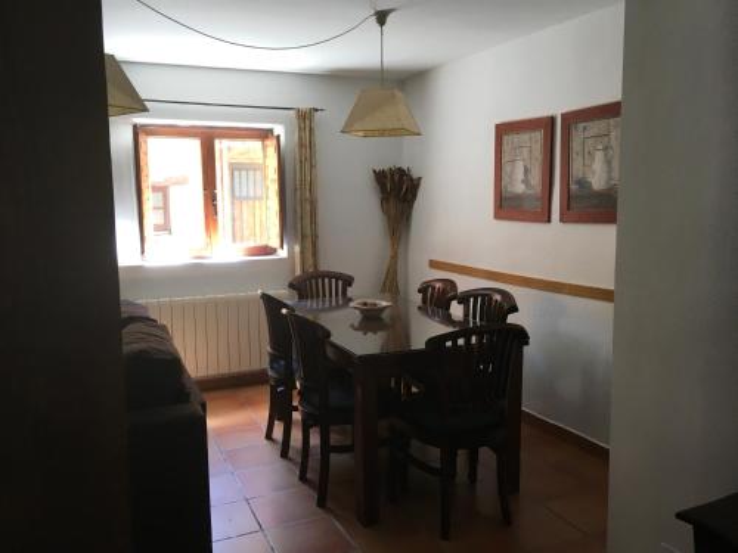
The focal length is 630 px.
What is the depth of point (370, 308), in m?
3.514
